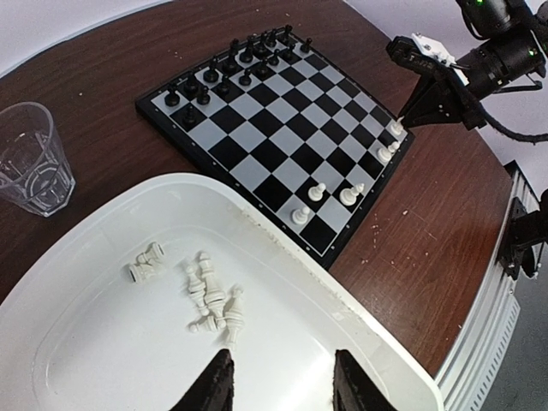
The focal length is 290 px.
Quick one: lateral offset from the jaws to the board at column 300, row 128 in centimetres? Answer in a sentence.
To be in line with the board, the fingertips should slide 1.8 centimetres right.

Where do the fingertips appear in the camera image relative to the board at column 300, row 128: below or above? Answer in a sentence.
In the camera image, the fingertips are below the board at column 300, row 128.

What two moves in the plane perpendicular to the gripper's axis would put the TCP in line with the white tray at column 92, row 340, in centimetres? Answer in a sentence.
The in-plane displacement from the gripper axis to the white tray at column 92, row 340 amounts to 17.2 centimetres left and 10.1 centimetres down.

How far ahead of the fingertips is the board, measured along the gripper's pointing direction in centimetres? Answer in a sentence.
In the gripper's forward direction, the gap from the tips to the board measures 28.6 centimetres.

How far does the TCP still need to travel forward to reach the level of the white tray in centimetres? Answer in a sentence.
In the pointing direction, the distance still to close between the jaws and the white tray is 7.4 centimetres.

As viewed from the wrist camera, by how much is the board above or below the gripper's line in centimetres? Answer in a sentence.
Seen from the wrist camera, the board sits off the gripper axis vertically, at 4.1 centimetres up.

